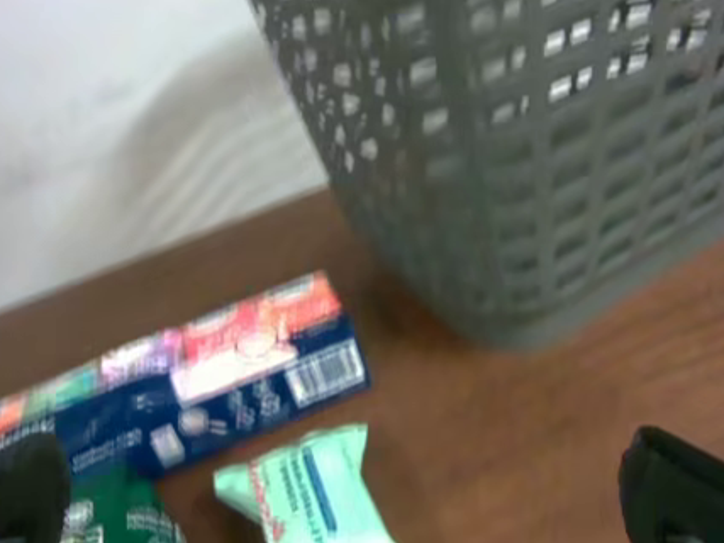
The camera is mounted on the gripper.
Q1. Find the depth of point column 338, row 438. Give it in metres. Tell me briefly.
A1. Point column 338, row 438 is at a depth of 0.287 m.

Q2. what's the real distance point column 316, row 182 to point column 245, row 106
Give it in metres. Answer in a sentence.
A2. distance from point column 316, row 182 to point column 245, row 106 is roughly 0.118 m

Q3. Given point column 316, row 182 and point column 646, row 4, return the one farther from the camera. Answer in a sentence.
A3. Of the pair point column 316, row 182 and point column 646, row 4, the one farther out is point column 316, row 182.

